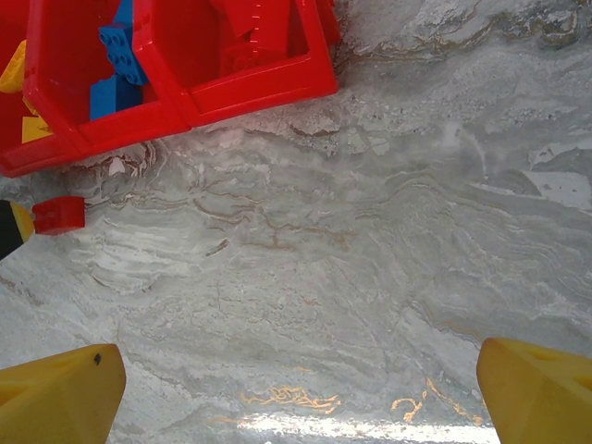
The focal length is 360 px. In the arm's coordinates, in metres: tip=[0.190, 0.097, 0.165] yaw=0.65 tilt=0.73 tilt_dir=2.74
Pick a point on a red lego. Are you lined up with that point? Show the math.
Red lego: pixel (58, 215)
Where the gripper would land if it went straight down: (398, 314)
Gap right in the picture ≈ -0.306 m
Gap up in the picture ≈ 0.090 m
Picture right, in the arm's axes = (cos(yaw), sin(yaw)) = (cos(0.65), sin(0.65)) = (0.796, 0.605)
Picture up, in the arm's axes = (-sin(yaw), cos(yaw)) = (-0.605, 0.796)
Move = gap right × picture right + gap up × picture up = -0.306 × (0.796, 0.605) + 0.090 × (-0.605, 0.796) = (-0.298, -0.113) m
Goal = tip + move = (0.190, 0.097) + (-0.298, -0.113) = (-0.108, -0.016) m
Length of the move = √((-0.298)² + (-0.113)²) = 0.319 m
Lined up (within 0.02 m)? 0.319 ≥ 0.02, so no
